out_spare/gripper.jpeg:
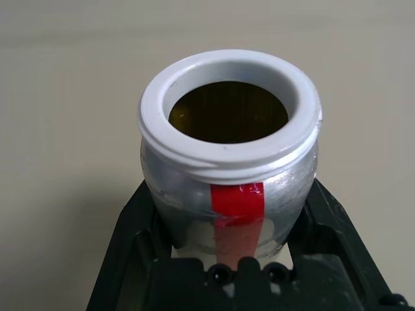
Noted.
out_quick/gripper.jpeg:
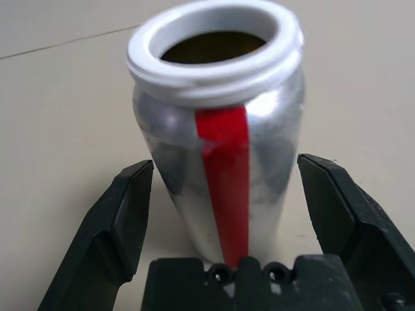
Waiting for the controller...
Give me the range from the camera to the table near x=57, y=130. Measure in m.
0.240

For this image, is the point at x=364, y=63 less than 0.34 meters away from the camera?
Yep

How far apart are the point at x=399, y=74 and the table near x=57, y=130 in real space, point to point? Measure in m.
0.321

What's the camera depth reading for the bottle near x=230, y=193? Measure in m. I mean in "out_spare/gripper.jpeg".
0.064

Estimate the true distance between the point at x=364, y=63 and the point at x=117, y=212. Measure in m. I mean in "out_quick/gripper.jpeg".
0.271

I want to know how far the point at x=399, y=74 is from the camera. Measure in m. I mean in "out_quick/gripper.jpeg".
0.233

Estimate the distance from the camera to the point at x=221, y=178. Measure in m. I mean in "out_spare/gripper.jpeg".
0.060

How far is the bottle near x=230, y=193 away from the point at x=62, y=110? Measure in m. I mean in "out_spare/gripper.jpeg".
0.245

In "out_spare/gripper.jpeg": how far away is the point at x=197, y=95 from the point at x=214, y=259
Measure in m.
0.057

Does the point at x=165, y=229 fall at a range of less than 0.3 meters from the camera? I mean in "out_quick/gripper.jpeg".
Yep

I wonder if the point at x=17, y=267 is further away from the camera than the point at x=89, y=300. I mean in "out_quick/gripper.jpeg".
Yep

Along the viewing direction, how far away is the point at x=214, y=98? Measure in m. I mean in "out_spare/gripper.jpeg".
0.090

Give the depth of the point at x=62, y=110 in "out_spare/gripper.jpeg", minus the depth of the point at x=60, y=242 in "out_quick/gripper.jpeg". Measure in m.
0.089

